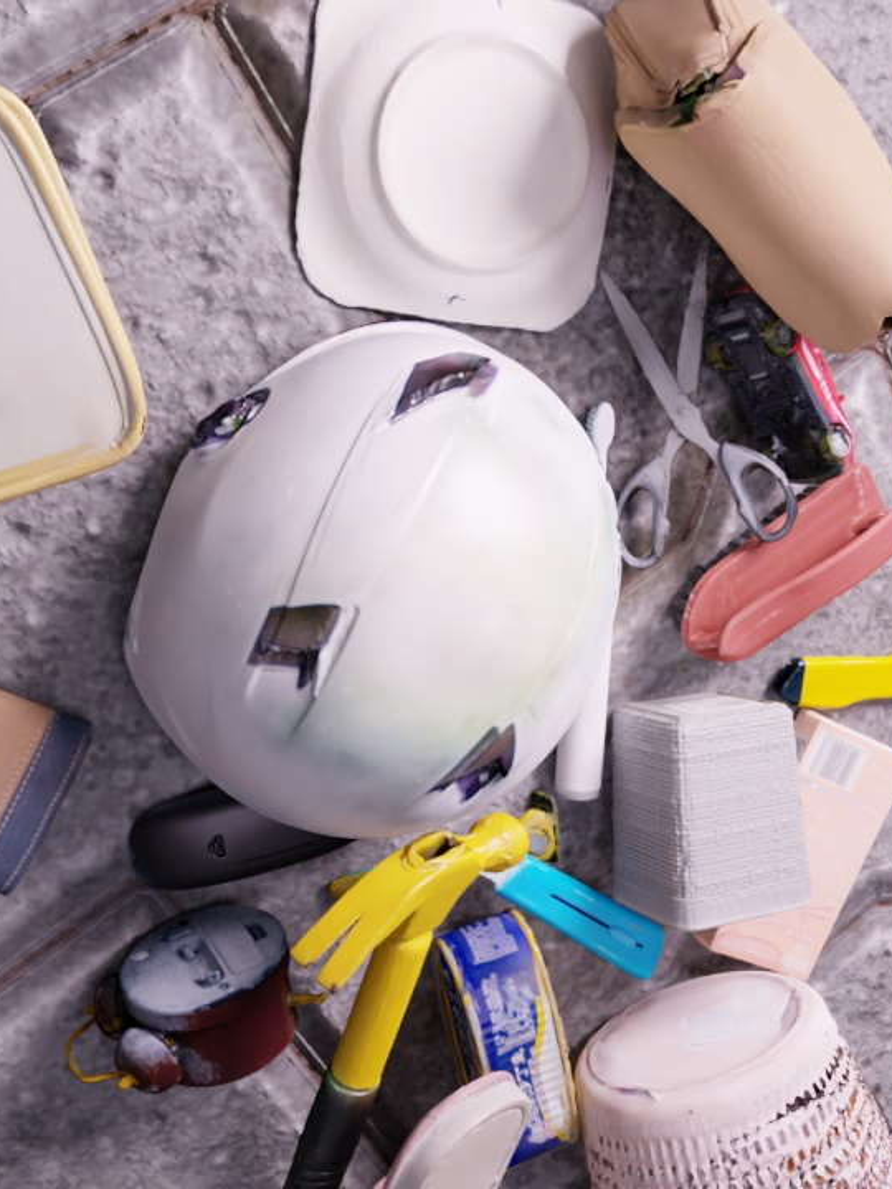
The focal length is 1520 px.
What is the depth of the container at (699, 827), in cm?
85.2
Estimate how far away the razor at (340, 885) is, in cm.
82.8
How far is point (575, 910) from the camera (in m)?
0.851
